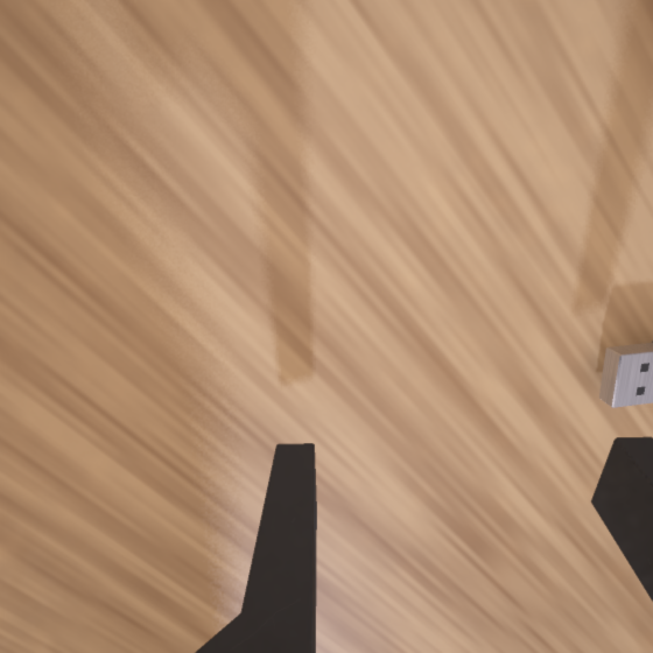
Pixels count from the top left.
**Question:** In the left-right direction, how far is the spot at pixel (210, 429) from the fingers (centimeters)? Return JSON. Count right as positive.
**Answer:** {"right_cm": -4.8}

**Question:** Say how far the tool tip is from the spot at pixel (239, 378). Answer in centimeters. Return JSON.
**Answer:** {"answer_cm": 4.5}

**Question:** The spot at pixel (95, 231) is on the left or the right of the end effector? Return JSON.
**Answer:** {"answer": "left"}

**Question:** How much does the wrist need to advance for the fingertips to be even with the spot at pixel (95, 231) (centimeters)? Return JSON.
**Answer:** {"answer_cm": 1.7}

**Question:** In this wrist-cam shot, should you move up or down to point straight at the spot at pixel (95, 231)? Return JSON.
**Answer:** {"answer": "up"}

**Question:** What's the along-axis gap between the gripper tips and the spot at pixel (210, 429) (centimeters)? Return JSON.
**Answer:** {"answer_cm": 1.2}

